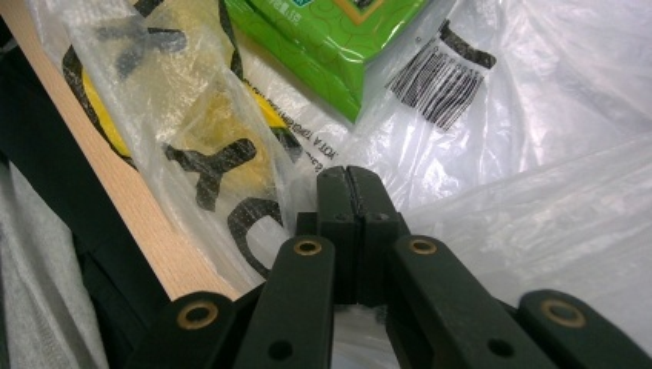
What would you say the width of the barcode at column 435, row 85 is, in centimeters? 2.4 centimeters
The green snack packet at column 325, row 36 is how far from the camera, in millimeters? 107 millimeters
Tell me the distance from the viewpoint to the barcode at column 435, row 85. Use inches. 4.3 inches
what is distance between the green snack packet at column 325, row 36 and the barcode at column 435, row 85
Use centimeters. 4.0 centimeters
